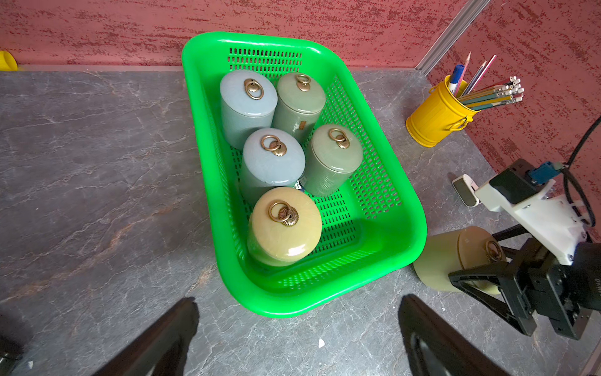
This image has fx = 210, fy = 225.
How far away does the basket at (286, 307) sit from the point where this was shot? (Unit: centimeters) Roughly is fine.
19 centimeters
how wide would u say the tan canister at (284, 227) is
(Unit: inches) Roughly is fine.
3 inches
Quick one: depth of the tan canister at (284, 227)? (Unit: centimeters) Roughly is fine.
22 centimeters
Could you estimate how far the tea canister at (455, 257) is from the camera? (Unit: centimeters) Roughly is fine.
28 centimeters
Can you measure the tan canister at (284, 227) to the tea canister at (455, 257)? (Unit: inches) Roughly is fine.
9 inches
